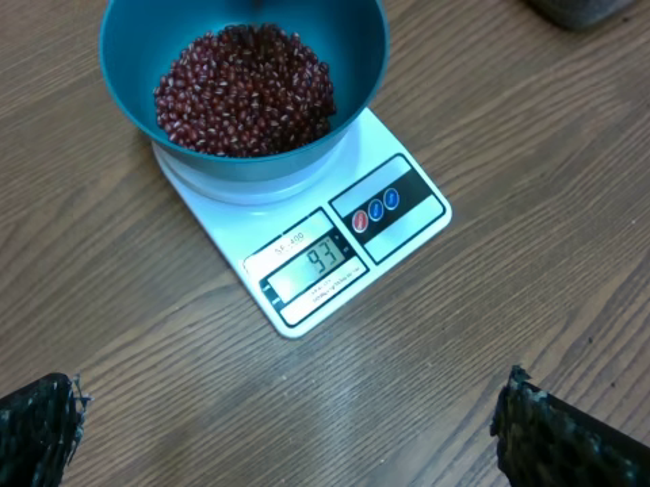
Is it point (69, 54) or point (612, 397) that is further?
point (69, 54)

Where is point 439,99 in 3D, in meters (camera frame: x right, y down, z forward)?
(0.094, -0.119, 0.371)

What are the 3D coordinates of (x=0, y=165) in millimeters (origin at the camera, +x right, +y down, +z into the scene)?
(-251, -60, 320)

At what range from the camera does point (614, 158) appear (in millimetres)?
366

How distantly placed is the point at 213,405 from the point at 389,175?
19.9 centimetres

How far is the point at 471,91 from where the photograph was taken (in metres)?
0.376

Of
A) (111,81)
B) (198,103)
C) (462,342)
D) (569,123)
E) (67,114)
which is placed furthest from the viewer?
(569,123)

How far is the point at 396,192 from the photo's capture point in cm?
31.9

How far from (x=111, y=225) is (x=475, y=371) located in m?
0.277

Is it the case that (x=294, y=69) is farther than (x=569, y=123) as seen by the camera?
No

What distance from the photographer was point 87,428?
0.879ft

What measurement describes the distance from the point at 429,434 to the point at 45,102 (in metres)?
0.383

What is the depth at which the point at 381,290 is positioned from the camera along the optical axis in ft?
1.033

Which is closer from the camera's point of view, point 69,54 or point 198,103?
point 198,103

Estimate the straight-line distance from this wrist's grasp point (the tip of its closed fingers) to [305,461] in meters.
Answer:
0.208

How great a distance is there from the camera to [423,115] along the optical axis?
364 millimetres

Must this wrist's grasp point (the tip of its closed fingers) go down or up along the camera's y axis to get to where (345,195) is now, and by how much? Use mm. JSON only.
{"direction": "up", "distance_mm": 68}

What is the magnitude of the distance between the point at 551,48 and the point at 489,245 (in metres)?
0.200

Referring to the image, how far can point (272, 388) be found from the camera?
28.7cm

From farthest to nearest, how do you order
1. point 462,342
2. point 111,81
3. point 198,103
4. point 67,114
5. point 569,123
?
point 569,123, point 67,114, point 462,342, point 198,103, point 111,81

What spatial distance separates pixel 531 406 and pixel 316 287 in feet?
0.695

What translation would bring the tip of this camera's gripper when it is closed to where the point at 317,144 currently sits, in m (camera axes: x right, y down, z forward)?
(0.004, -0.088, 0.145)

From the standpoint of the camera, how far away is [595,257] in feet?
1.107

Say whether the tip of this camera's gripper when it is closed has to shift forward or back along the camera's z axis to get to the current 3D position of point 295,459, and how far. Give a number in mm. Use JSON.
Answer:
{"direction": "forward", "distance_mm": 180}

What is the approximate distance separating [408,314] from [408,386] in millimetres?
48

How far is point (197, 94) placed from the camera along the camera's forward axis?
11.41 inches

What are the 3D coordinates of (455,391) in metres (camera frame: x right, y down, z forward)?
(0.086, 0.099, 0.298)
